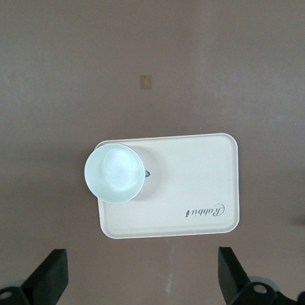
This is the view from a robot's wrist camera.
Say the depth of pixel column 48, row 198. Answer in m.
Close to 0.576 metres.
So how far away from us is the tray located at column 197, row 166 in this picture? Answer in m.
Close to 0.547 metres.
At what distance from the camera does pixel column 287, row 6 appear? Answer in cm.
About 49.9 centimetres.
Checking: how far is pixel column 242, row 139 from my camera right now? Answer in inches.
I'd say 21.1 inches.
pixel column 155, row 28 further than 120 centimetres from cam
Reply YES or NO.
NO
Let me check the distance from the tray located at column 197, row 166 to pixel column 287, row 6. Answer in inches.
Roughly 14.5 inches.
